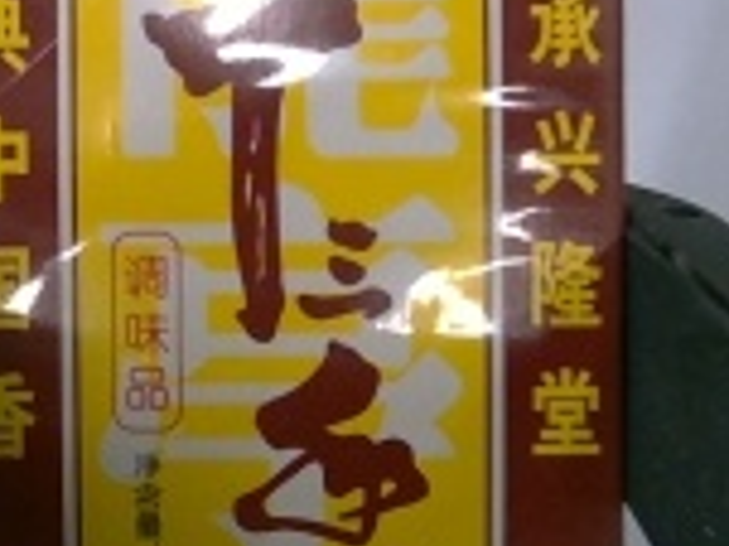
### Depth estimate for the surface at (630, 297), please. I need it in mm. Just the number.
85

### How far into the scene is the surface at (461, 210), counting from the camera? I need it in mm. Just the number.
83

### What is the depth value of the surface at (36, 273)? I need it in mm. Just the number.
78

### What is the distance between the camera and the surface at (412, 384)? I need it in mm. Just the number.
84

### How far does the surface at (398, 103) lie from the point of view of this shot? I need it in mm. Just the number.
82

